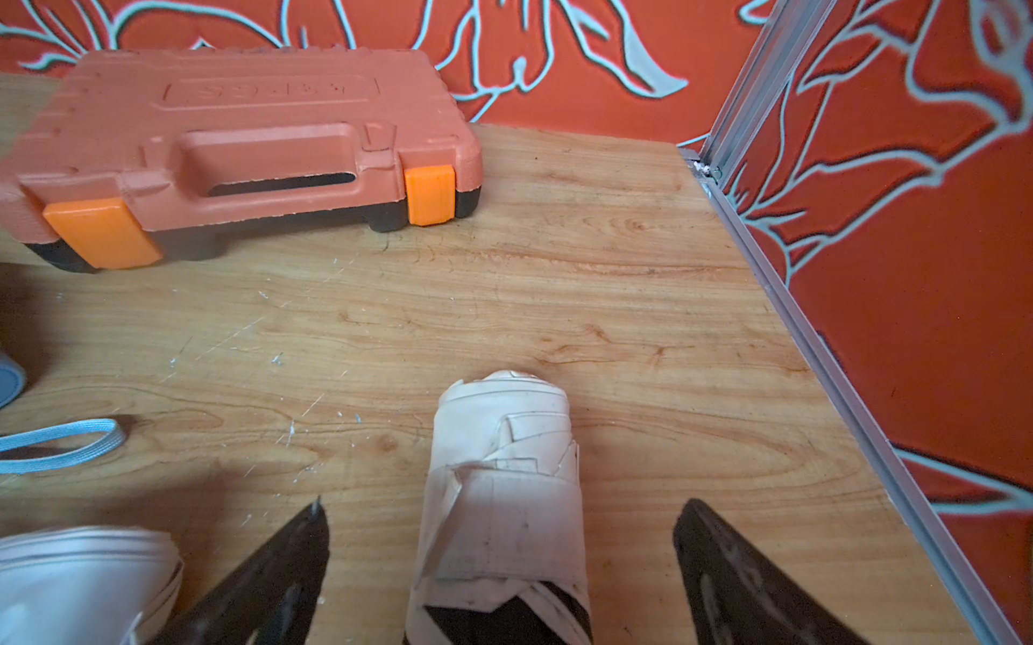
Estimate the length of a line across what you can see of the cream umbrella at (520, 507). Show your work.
Real size ~ 5.7 cm
Edges: (423, 507), (582, 507)
Apparent size = 582 - 423 = 159 px
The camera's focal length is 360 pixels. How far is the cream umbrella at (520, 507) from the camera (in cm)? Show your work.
Depth = focal length * real size / apparent size = 360 * 5.7 / 159 = 12.9 cm
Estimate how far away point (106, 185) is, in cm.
19.0
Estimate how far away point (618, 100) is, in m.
0.45
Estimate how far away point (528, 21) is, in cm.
38.9
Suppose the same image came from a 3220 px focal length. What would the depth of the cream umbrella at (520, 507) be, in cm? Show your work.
Depth = focal length * real size / apparent size = 3220 * 5.7 / 159 = 115.4 cm
